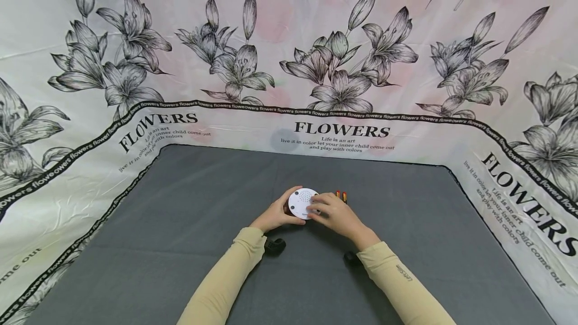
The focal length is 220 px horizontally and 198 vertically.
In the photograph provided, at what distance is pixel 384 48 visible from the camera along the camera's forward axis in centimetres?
54.4

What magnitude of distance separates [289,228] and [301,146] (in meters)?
0.330

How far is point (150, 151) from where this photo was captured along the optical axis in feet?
2.313

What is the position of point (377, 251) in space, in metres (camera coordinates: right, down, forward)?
(0.180, 0.190, 0.426)

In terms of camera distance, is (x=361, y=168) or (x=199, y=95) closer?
(x=199, y=95)

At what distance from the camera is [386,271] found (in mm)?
396

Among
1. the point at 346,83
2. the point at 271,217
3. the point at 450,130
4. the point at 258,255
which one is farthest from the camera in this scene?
the point at 450,130

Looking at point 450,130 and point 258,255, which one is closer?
point 258,255

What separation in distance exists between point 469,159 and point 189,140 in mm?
944

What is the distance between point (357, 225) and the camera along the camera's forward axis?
0.464 metres

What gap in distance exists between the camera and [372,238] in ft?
1.484

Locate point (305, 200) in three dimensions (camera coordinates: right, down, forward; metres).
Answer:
(0.054, 0.107, 0.565)

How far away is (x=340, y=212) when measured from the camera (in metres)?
0.476

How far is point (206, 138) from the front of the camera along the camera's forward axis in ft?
2.550

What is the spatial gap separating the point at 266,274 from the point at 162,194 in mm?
393

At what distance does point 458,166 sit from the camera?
73.4 centimetres

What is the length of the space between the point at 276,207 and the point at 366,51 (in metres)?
0.485

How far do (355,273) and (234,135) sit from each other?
57.2cm

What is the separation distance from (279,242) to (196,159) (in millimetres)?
452

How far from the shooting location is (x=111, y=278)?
462 mm

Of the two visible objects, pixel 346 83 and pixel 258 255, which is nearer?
pixel 258 255

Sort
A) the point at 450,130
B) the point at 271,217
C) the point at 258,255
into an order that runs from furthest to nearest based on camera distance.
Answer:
1. the point at 450,130
2. the point at 271,217
3. the point at 258,255

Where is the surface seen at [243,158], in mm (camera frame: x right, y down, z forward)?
(-150, -18, 797)
